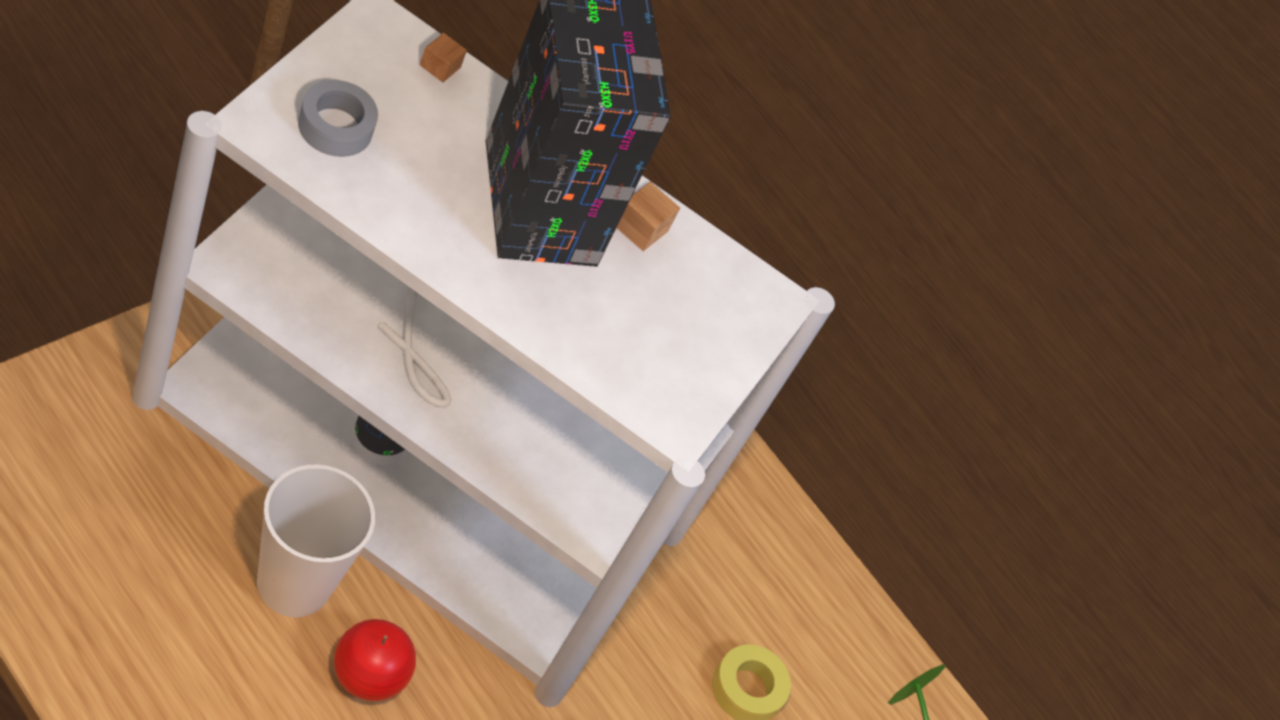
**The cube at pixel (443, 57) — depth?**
approx. 1.41 metres

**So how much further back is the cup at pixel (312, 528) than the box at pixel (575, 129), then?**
approx. 0.29 metres

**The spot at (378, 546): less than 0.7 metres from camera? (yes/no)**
no

